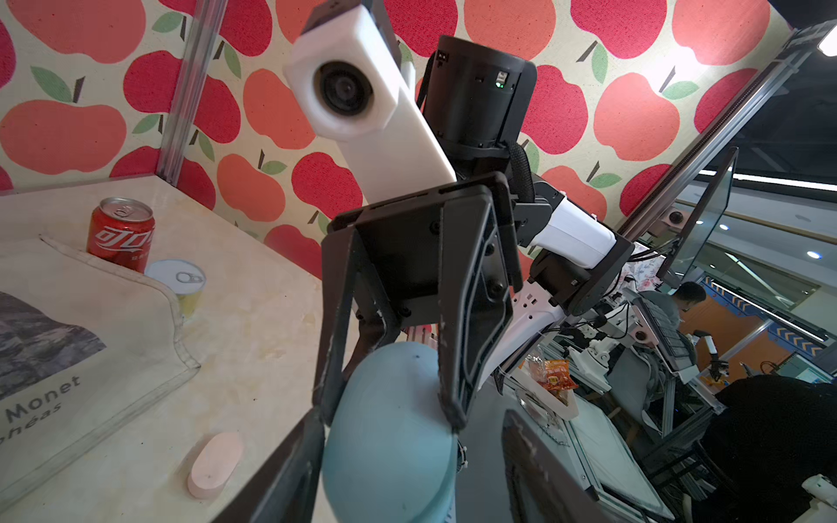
(1) Tell me which way, left or right, the TCP should go for the closed pink case seen at [216, 464].
Solution: Left
(2) What is the remaining forward travel for the fingers to reach the closed pink case seen at [216, 464]?
Solution: 0.130 meters
(3) Estimate the vertical offset, in the gripper's frame, from the end-effector axis to the closed pink case seen at [216, 464].
Solution: Down by 0.253 meters
